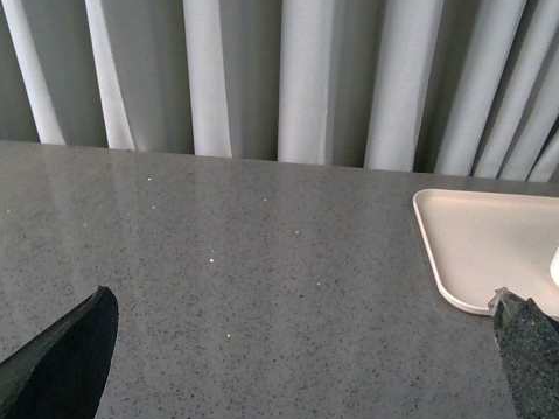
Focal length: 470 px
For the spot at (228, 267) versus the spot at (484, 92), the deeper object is the spot at (484, 92).
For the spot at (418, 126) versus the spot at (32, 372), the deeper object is the spot at (418, 126).
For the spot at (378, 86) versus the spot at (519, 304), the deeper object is the spot at (378, 86).
